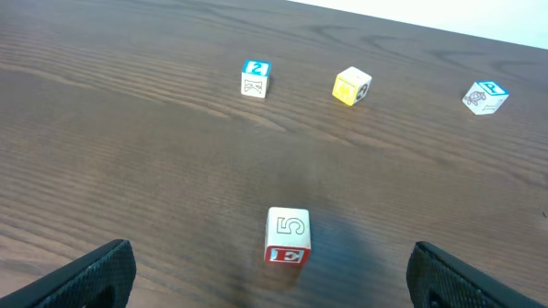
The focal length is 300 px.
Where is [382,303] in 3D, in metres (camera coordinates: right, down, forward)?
(0.077, 0.106, 0.212)

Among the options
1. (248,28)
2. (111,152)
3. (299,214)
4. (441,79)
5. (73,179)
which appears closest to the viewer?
(299,214)

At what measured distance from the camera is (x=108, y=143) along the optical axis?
0.917ft

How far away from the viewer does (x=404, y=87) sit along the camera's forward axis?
397 mm

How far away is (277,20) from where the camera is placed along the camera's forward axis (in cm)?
49.1

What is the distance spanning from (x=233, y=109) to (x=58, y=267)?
208 millimetres

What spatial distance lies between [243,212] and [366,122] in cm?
18.1

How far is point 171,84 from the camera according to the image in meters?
0.350

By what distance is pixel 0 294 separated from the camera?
189 mm

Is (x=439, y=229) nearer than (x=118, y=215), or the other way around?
(x=118, y=215)

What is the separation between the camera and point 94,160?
0.872ft

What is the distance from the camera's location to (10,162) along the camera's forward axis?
25.5 cm

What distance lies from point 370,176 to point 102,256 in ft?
0.825

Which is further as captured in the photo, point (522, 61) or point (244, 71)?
point (522, 61)

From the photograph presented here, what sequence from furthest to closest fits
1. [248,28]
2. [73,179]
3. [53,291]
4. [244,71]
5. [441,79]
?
[248,28], [441,79], [244,71], [73,179], [53,291]

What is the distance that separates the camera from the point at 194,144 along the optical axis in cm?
29.0

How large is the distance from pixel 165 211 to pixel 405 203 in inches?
8.20

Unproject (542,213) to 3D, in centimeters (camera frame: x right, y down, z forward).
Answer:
(25.1, 5.6, 28.1)

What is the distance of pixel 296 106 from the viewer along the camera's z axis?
0.347 meters

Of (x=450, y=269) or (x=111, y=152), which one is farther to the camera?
(x=111, y=152)

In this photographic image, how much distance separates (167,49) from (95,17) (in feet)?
0.474

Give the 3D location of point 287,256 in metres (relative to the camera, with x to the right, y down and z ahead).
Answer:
(0.009, 0.072, 0.210)

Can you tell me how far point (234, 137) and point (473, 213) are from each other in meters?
0.234
